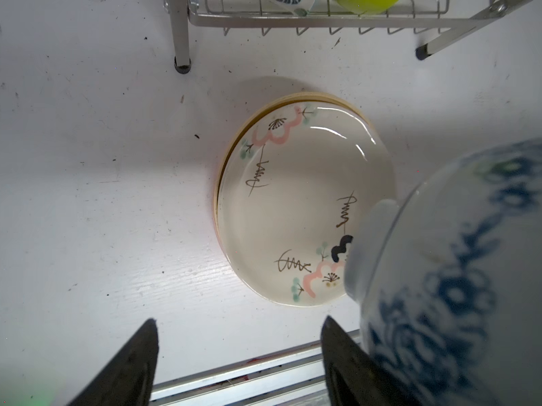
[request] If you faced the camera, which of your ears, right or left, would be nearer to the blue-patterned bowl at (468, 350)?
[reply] Left
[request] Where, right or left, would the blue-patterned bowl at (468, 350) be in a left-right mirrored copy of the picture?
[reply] Left
